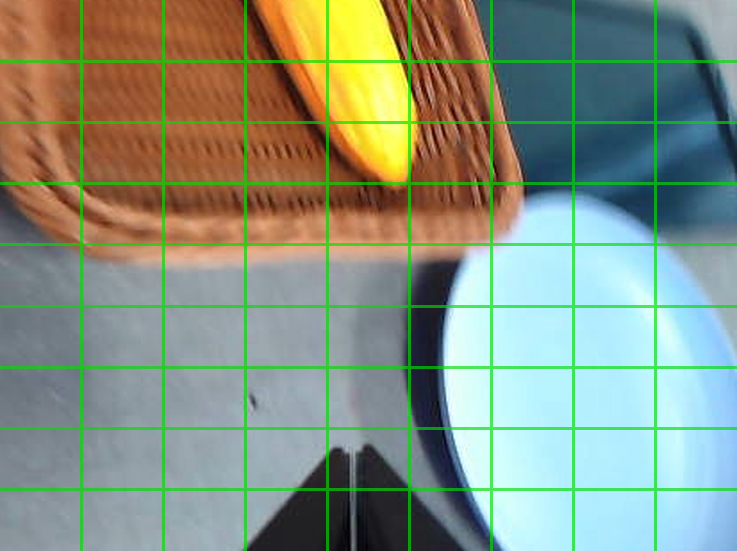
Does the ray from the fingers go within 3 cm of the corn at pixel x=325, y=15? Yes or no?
no

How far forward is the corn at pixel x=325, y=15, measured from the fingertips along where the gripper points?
23.1 cm

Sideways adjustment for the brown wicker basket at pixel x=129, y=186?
left by 8.3 cm

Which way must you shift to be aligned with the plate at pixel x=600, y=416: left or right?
right

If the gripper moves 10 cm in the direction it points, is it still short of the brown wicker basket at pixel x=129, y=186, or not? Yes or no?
yes

